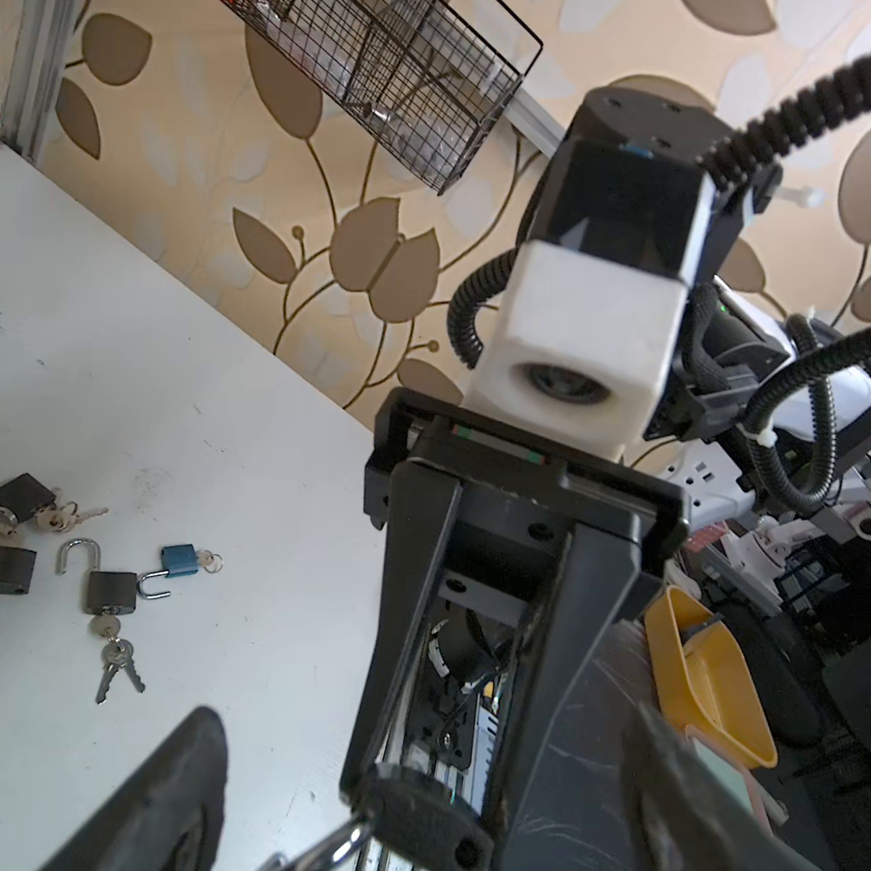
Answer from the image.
Which way would a fan aimed from the small dark padlock at (x=3, y=567) at the blue padlock at (x=183, y=557) push the air, right or left as seen by the camera?
Right.

Cutting the photo along a vertical line between the blue padlock at (x=183, y=557) and the small dark padlock at (x=3, y=567), which half, left or right, would the small dark padlock at (x=3, y=567) end up in?
Left.

